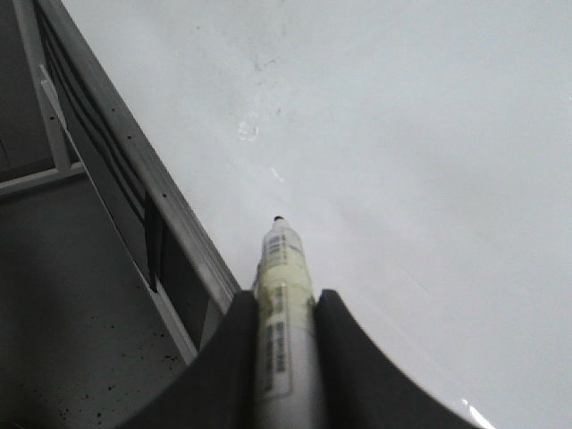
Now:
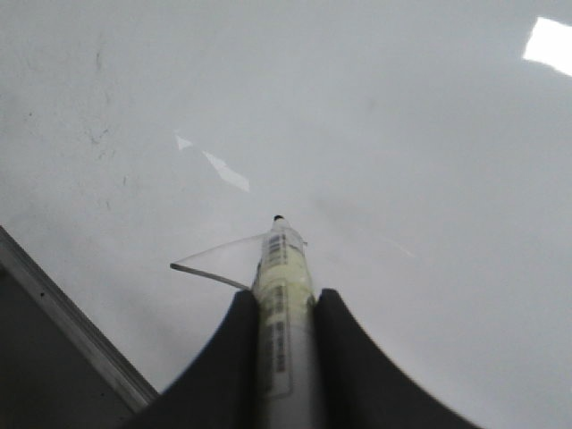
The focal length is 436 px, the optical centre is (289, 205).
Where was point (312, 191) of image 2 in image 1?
[482, 168]
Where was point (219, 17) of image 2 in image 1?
out of view
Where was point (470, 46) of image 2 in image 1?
out of view
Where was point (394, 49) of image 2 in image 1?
out of view
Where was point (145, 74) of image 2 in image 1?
[330, 16]
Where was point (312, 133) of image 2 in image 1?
[499, 112]
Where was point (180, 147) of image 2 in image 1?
[348, 94]
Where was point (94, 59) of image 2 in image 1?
out of view
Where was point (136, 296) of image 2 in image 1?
[260, 221]
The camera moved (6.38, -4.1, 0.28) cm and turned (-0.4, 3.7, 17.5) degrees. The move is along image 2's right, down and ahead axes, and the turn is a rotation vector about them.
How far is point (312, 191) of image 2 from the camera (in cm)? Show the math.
Same point in image 1: (482, 168)
Lens distortion: small
Corrected for the turn = (482, 168) rotated by (0.4, -3.7, -17.5) degrees = (430, 115)
Disparity in x = 430 − 312 = 118 px
Pixels from centre = 430 − 289 = 141 px
Depth = (focal length × move right − pixels from centre × move ahead) / disparity = (436 × 6.38 − 141 × 0.28) / 118 = (2781.68 − 39.48) / 118 = 2742.2 / 118 = 23.2 cm
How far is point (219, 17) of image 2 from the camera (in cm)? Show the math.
Same point in image 1: out of view, so can't triangulate
Depth by eye ≈ 26.5 cm
